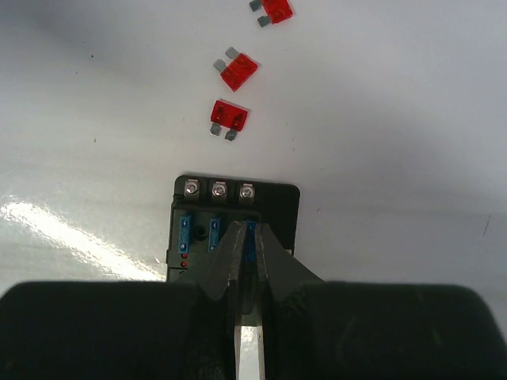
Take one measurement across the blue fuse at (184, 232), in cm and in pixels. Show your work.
True size ≈ 2.1 cm
Edge pixels: (183, 253), (186, 215)
Size in pixels = √((186 - 183)² + (253 - 215)²) = 38 px
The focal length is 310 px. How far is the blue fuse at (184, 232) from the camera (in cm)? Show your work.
Distance from the camera = focal length · true size / size in pixels = 310 · 2.1 / 38 = 17.1 cm
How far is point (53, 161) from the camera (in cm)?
17.0
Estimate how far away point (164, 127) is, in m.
0.173
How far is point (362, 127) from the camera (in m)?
0.181
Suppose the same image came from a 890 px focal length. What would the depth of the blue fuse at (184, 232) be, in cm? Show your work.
Distance from the camera = focal length · true size / size in pixels = 890 · 2.1 / 38 = 49.2 cm
